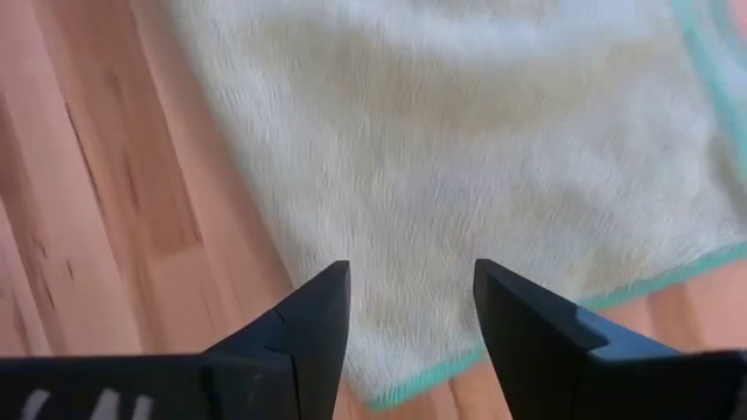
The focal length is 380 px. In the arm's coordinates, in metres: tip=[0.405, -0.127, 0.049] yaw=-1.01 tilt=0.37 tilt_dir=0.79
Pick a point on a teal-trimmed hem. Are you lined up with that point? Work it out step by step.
Teal-trimmed hem: pixel (730, 254)
Going straight down, the gripper lands at: (413, 254)
Gap right in the image ≈ 0.130 m
Gap up in the image ≈ 0.001 m
Image right, in the arm's axes = (cos(yaw), sin(yaw)) = (cos(-1.01), sin(-1.01)) = (0.532, -0.847)
Image up, in the arm's axes = (-sin(yaw), cos(yaw)) = (0.847, 0.532)
Move = gap right × image right + gap up × image up = 0.130 × (0.532, -0.847) + 0.001 × (0.847, 0.532) = (0.070, -0.110) m
Goal = tip + move = (0.405, -0.127) + (0.070, -0.110) = (0.475, -0.237) m
Length of the move = √(0.070² + (-0.110)²) = 0.130 m
Lined up (within 0.02 m)? 0.130 ≥ 0.02, so no
